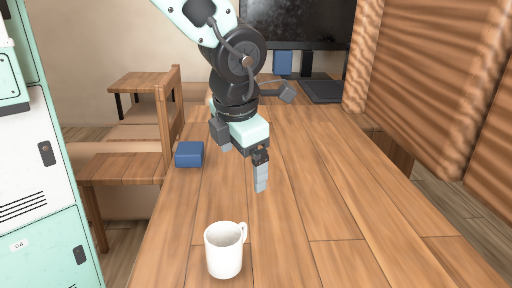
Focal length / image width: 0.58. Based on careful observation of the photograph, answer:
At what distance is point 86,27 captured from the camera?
2.720 m

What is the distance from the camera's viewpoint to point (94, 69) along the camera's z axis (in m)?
2.886

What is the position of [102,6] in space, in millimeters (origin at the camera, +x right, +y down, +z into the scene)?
(-1349, -1209, 2655)

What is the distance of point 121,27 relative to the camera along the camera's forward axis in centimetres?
274.0

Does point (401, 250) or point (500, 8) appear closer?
point (401, 250)

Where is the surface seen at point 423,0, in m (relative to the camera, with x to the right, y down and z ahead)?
(0.603, -0.517, 1.088)

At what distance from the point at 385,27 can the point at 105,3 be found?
2.402 meters

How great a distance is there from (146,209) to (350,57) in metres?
1.414

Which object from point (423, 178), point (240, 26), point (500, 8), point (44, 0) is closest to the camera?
point (240, 26)

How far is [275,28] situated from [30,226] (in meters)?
2.393

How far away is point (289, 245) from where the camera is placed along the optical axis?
0.713 m

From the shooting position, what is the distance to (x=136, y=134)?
214.5 centimetres

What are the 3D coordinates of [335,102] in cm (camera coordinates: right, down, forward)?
(56.1, -29.3, 213.0)

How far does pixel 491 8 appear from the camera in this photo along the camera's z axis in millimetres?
805

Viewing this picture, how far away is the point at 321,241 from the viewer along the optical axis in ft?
2.385

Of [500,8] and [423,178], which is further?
[423,178]

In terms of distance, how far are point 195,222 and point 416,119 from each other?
89.2 cm

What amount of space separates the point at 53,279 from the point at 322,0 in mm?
2617

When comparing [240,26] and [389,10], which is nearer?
[240,26]

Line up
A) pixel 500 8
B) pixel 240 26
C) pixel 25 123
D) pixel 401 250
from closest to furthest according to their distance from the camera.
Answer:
1. pixel 240 26
2. pixel 25 123
3. pixel 401 250
4. pixel 500 8

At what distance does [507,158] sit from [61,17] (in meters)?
3.246

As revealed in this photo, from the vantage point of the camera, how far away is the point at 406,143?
1206 millimetres

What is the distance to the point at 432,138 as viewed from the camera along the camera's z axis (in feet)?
3.437
